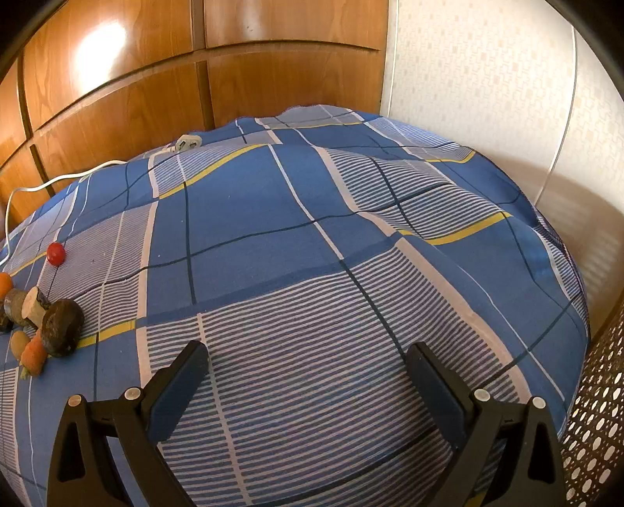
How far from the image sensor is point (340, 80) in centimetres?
39.0

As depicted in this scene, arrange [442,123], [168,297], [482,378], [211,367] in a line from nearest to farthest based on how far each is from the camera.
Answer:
1. [482,378]
2. [211,367]
3. [168,297]
4. [442,123]

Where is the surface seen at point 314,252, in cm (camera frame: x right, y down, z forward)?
(0.5, -1.3, 16.0)

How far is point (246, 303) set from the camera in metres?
0.133

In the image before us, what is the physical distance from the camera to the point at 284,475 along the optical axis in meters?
0.072

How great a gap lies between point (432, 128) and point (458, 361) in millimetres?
474

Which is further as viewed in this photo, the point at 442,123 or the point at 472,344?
the point at 442,123

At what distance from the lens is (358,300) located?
134 mm

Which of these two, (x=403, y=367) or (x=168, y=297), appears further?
(x=168, y=297)

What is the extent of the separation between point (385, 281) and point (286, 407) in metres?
0.090

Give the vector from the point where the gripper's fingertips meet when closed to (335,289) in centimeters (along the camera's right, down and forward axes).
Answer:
(1.6, -2.7, 1.1)

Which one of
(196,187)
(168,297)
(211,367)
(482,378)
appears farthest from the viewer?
(196,187)

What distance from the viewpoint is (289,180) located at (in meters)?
0.206

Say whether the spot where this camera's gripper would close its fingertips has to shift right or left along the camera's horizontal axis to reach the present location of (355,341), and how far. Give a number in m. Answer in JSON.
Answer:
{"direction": "right", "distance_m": 0.024}

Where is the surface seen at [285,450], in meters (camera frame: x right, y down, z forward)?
(-0.009, 0.075, 0.081)

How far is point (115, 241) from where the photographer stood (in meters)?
0.174

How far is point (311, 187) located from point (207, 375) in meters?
0.170

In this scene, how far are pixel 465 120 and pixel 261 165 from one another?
0.380 meters

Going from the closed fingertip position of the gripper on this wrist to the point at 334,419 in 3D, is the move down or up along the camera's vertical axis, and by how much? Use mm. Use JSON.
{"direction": "down", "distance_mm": 28}

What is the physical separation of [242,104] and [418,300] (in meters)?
0.455

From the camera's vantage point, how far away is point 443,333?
10.5 cm

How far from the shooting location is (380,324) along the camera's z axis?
0.123 m

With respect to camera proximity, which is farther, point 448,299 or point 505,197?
point 505,197

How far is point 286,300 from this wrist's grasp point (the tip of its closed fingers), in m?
0.025

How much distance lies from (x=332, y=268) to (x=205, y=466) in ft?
0.433

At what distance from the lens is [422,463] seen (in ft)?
0.235

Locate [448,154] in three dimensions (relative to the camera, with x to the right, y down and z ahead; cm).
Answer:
(23.1, -19.2, 30.6)
